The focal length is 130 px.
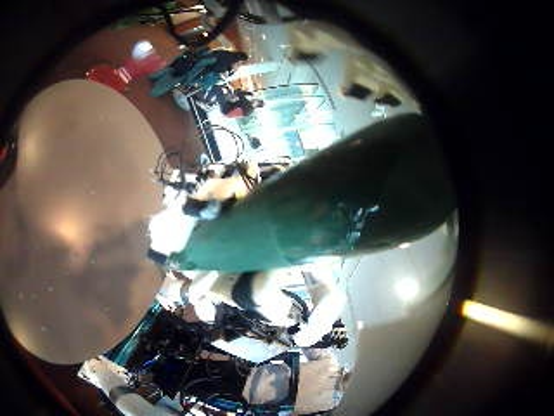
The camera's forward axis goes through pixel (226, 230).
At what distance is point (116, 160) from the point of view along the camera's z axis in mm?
305

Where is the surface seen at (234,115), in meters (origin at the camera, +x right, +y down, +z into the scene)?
(0.173, -2.298, 2.021)

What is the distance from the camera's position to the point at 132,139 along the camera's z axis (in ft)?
1.149

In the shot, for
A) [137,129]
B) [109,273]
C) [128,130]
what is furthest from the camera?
[137,129]

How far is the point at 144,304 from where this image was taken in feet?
1.126

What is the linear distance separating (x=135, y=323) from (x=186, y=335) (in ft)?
0.824

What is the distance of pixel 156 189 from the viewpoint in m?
0.468

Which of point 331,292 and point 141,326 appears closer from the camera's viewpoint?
point 331,292

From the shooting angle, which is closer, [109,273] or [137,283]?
[109,273]

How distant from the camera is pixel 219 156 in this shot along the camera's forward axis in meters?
2.881

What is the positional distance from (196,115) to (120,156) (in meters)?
3.155

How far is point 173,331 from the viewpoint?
458mm

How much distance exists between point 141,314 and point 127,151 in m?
0.553

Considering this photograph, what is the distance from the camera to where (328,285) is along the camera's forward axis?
9.35 inches

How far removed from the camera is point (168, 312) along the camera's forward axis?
1.158ft

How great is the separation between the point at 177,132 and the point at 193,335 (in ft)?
8.308

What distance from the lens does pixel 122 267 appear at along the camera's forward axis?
0.306 m

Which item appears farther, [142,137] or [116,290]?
[142,137]

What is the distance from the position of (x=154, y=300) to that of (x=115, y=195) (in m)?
0.428

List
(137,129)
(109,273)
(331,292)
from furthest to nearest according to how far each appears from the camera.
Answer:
1. (137,129)
2. (109,273)
3. (331,292)

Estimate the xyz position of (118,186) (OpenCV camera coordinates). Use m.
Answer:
(-0.335, -0.139, 0.318)

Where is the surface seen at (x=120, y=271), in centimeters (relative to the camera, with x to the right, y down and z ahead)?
(-30.5, 11.7, 29.9)

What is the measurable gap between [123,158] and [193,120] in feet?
9.771
